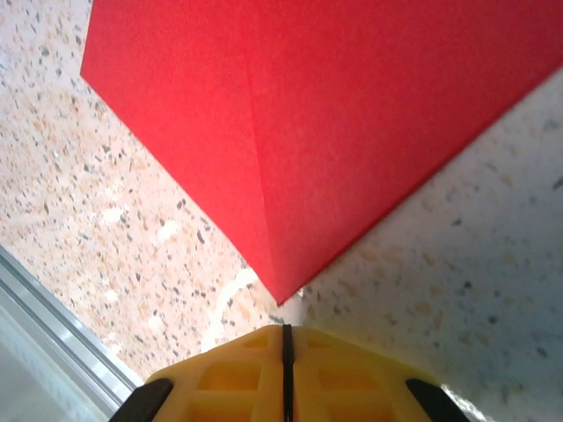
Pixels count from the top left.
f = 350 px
**which one closer to camera, the point at (403, 281) or the point at (159, 366)?**
The point at (403, 281), it seems.

**Length of the straight line joining the point at (275, 195) and the point at (403, 281)?**
About 35mm, straight-line.

**Quick one: depth of the point at (92, 19)?**
Approximately 96mm.

**please estimate depth for the point at (275, 195)**
About 84mm from the camera.

**From the camera, how far is the point at (453, 385)?**
It's 78mm away.

**Depth reading at the point at (330, 288)?**
That's 87mm.

